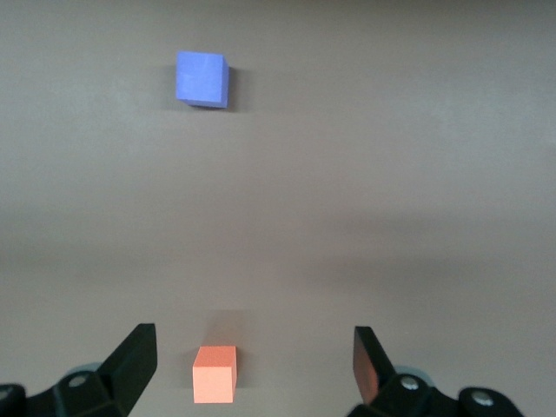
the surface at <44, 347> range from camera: 560 millimetres
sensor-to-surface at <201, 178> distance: 518 millimetres
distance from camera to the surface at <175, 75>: 490 millimetres
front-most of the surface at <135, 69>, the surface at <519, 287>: the surface at <135, 69>
